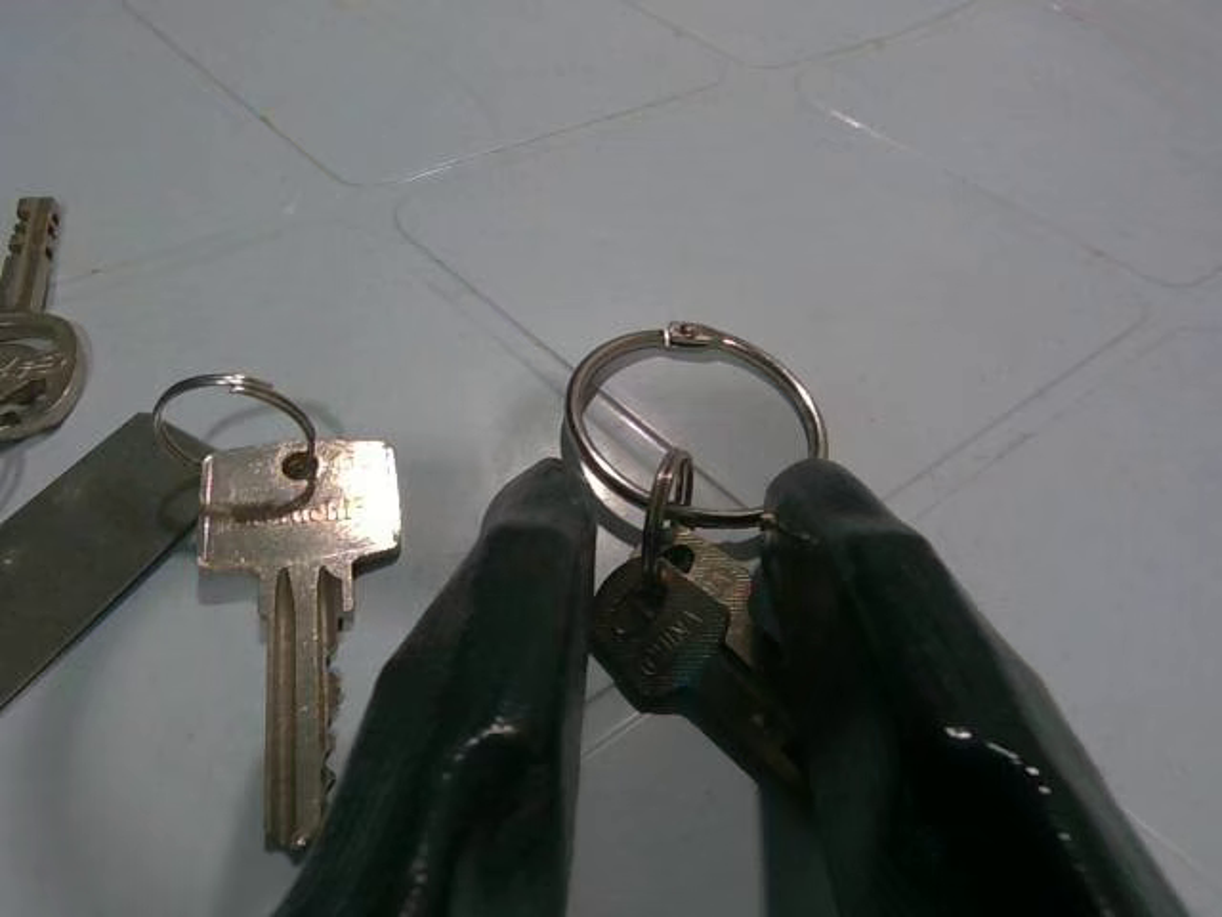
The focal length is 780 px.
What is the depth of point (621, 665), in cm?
9.5
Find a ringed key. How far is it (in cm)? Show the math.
Position in the image: (291, 516)
Endpoints: (299, 444), (299, 851)
Apparent size = 851 − 444 = 407 px
True size ≈ 5.1 cm
Distance from the camera = focal length × true size / apparent size = 780 × 5.1 / 407 = 9.8 cm
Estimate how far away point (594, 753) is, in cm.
9.1
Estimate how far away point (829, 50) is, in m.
0.21
